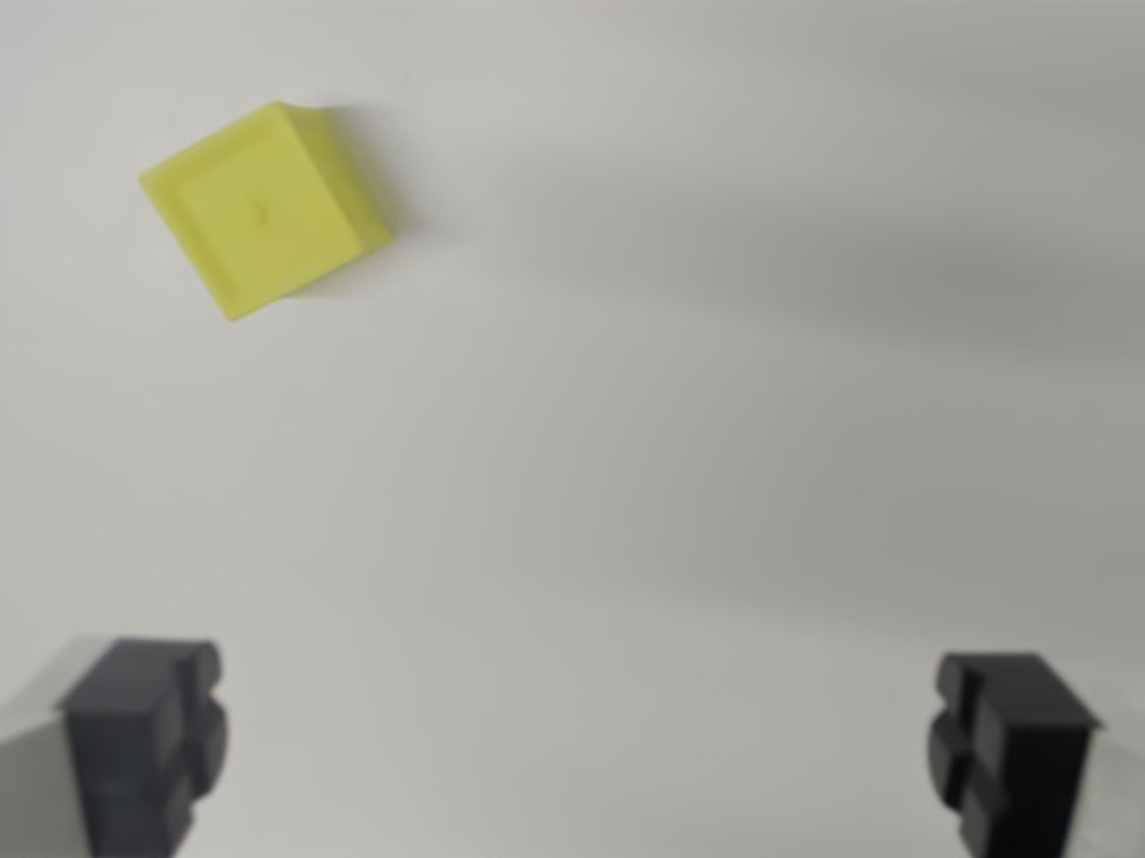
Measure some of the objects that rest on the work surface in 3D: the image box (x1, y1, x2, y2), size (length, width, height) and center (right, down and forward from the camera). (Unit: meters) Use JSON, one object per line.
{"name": "yellow cube", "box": [140, 102, 392, 320], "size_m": [0.058, 0.055, 0.052], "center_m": [-0.104, -0.079, 0.331]}

